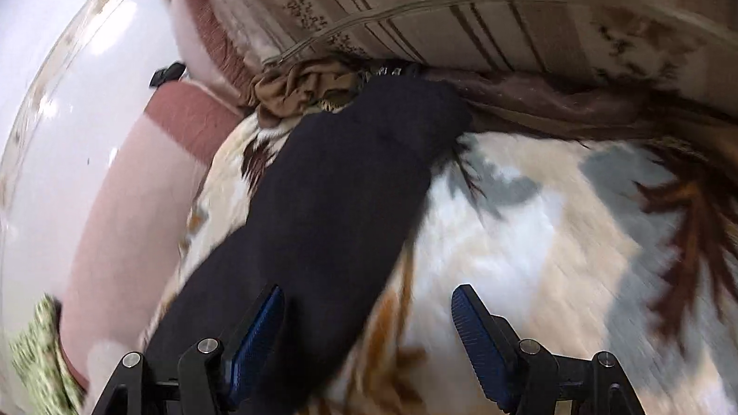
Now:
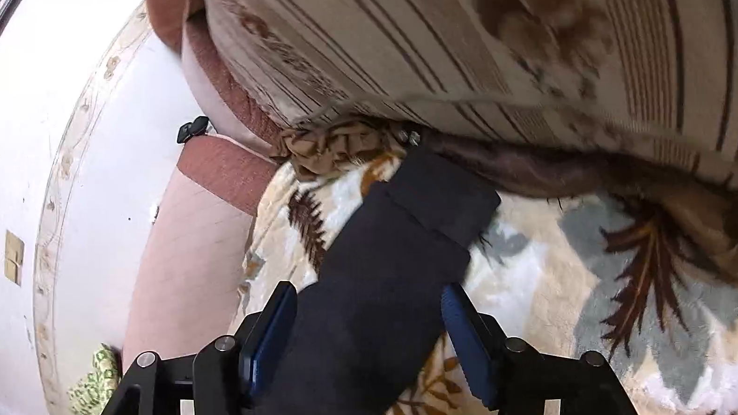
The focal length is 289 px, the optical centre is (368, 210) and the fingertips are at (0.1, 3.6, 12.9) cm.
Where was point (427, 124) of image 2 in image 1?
[416, 57]
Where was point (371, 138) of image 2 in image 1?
[345, 80]
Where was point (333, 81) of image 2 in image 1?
[313, 3]
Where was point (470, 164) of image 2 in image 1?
[460, 90]
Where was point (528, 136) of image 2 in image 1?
[545, 58]
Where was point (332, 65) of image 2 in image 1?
out of view
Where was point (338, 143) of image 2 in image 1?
[308, 83]
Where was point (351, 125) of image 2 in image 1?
[326, 61]
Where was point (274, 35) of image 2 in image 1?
out of view
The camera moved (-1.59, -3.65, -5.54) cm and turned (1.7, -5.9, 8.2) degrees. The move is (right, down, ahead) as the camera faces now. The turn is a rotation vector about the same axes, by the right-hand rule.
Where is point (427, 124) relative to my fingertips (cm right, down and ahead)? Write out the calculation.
Same point in image 1: (416, 57)
Lens distortion: too large to triangulate
Estimated depth ≈ 23.1 cm
Right of the camera ≈ 5.0 cm
Down from the camera ≈ -7.2 cm
Offset = (right, down, depth) − fingertips = (5.0, -7.2, 23.1) − (0.1, 3.6, 12.9) = (4.9, -10.8, 10.2) cm
Would closing now pinch that exact spot? no
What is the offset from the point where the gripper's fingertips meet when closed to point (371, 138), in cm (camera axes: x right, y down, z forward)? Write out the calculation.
Same point in image 1: (345, 80)
Lens distortion: too large to triangulate
Estimated depth ≈ 32.0 cm
Right of the camera = (x − centre x) × depth / focal length = (371 − 368) × 32.0 / 289 = 0.3 cm
Down from the camera = (y − centre y) × depth / focal length = (138 − 210) × 32.0 / 289 = -8.0 cm
Offset = (right, down, depth) − fingertips = (0.3, -8.0, 32.0) − (0.1, 3.6, 12.9) = (0.2, -11.6, 19.1) cm
Would closing now pinch that exact spot? no
